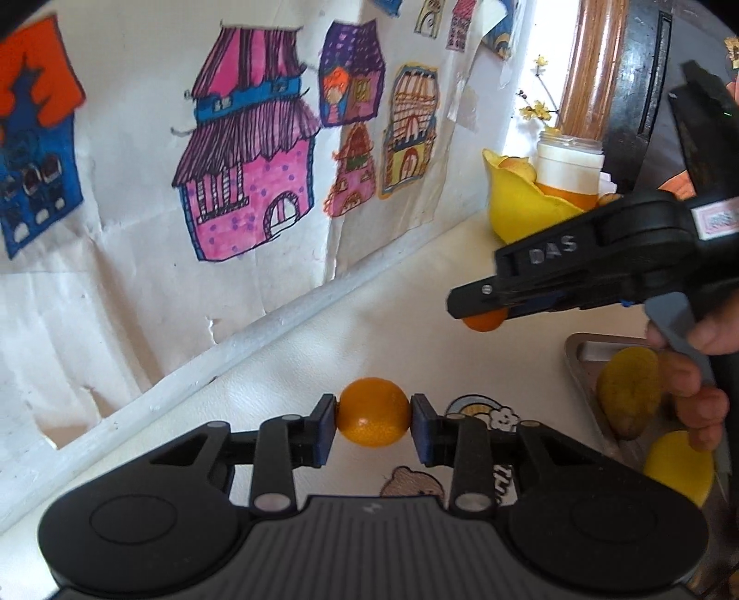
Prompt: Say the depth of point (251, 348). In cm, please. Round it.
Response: 21 cm

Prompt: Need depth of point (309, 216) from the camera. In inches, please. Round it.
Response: 7 in

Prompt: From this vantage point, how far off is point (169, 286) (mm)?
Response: 132 mm

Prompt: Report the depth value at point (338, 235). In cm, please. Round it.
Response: 21 cm

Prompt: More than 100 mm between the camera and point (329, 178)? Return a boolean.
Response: True

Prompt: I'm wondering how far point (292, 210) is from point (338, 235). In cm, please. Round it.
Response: 5 cm

